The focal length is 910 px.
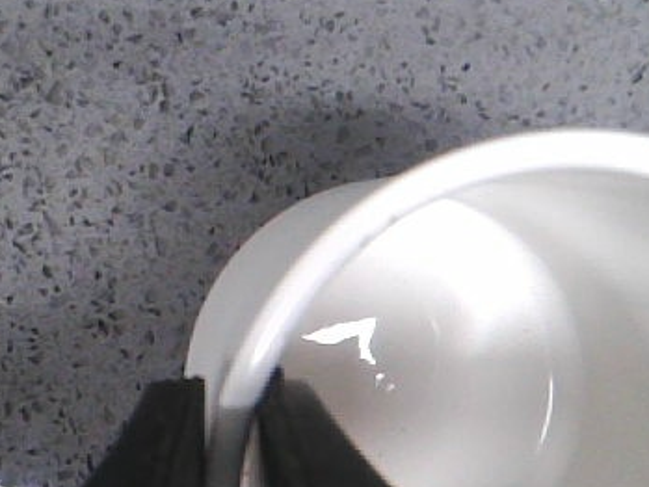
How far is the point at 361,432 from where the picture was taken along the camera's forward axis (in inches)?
7.61

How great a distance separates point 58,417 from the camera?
184 millimetres

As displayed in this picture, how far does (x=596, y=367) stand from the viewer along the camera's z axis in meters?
0.18

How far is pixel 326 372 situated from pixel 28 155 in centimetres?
7.7

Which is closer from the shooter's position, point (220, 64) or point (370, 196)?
point (370, 196)

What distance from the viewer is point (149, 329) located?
7.44 inches

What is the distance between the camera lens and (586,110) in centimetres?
21.4

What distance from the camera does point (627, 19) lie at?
21.8cm

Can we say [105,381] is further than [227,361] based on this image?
Yes

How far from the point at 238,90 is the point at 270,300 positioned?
95 mm

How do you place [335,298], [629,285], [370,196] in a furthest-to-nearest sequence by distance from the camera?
[335,298]
[629,285]
[370,196]

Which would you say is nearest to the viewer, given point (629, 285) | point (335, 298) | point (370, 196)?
point (370, 196)

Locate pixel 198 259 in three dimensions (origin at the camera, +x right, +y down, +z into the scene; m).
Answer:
(-0.027, 0.003, 0.192)

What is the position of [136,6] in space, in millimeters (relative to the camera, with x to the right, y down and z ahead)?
(-40, -51, 191)

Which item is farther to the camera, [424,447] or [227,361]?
[424,447]

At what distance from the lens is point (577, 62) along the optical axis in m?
0.21

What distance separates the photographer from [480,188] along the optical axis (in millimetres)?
168

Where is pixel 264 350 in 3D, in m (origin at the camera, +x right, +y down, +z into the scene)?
(-0.007, 0.013, 0.109)

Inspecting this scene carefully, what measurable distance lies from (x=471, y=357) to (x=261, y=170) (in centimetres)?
5.9

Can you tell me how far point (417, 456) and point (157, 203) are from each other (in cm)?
7.6

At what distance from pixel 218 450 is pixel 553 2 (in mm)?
146

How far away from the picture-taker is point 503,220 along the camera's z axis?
18.1cm
